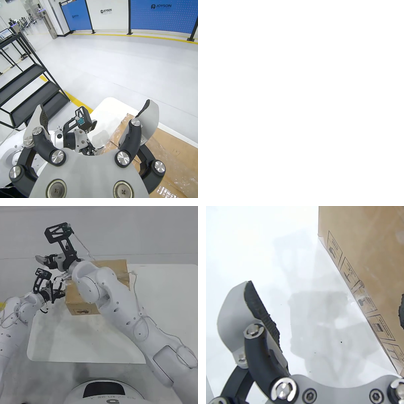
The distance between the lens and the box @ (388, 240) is 9.0 cm.
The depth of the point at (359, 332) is 21.1 cm.
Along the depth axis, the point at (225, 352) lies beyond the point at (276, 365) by 13.9 cm.
